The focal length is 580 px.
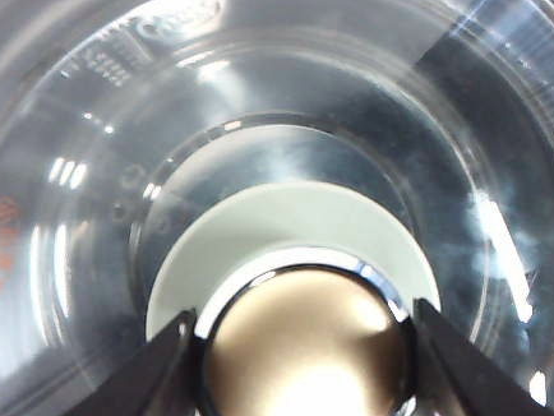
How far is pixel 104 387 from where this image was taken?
89 millimetres

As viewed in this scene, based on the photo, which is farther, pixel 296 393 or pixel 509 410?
pixel 296 393

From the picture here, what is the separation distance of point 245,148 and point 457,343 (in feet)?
0.593

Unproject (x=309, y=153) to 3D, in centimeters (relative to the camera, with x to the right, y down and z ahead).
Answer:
(1.5, -2.5, 26.9)

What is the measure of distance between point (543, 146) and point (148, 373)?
154 mm

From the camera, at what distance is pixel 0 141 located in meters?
0.181

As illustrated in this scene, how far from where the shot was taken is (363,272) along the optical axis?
114mm

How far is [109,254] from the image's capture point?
0.248 meters

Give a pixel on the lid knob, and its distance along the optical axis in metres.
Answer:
[305, 368], 0.104 metres

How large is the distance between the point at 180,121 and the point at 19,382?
0.113 m

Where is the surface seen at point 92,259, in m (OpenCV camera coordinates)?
(-0.075, 0.021, 0.242)

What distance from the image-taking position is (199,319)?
113 millimetres

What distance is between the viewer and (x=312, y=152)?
10.62 inches

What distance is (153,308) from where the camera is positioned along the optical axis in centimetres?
14.5

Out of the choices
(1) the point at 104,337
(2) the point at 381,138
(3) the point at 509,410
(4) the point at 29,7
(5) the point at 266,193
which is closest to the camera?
(3) the point at 509,410

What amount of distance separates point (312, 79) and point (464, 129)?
70 mm

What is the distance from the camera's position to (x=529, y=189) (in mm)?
208

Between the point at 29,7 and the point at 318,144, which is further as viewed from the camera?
the point at 318,144
